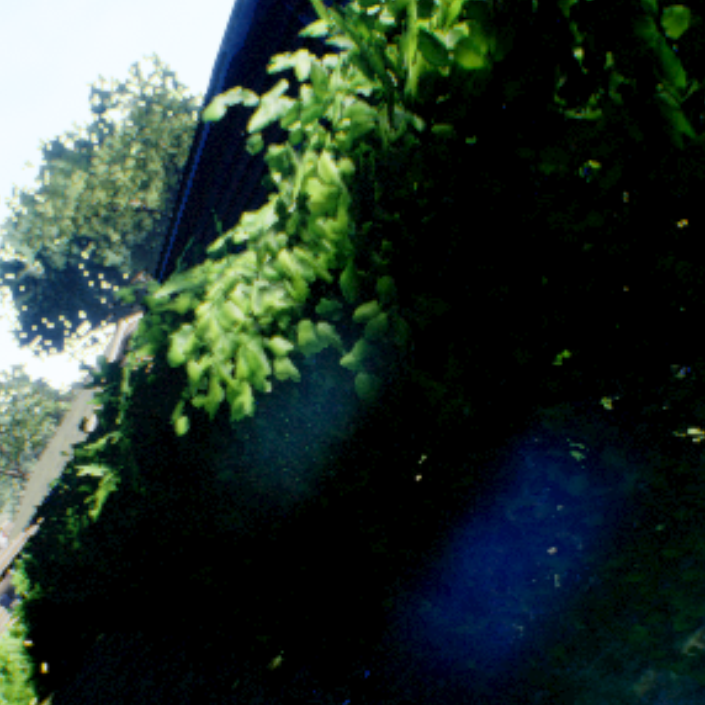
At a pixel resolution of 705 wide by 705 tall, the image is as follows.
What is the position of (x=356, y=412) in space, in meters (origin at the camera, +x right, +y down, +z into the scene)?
(0.02, 0.27, 3.19)

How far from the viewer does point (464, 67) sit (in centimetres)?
167

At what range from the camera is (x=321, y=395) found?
3.23 metres

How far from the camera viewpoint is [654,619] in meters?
2.32

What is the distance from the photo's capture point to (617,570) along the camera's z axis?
118 inches

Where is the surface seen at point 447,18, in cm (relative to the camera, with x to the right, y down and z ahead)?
(22, -71, 186)

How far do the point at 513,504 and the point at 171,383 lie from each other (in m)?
1.69

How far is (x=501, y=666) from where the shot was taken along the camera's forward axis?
16.2ft

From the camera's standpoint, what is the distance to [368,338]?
2.00 meters

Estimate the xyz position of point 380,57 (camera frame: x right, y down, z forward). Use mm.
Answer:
(69, -610, 1809)

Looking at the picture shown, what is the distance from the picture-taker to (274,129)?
12076 mm

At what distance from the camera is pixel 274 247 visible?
239 cm

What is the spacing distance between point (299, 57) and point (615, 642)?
344cm

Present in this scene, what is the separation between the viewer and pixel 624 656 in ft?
13.3
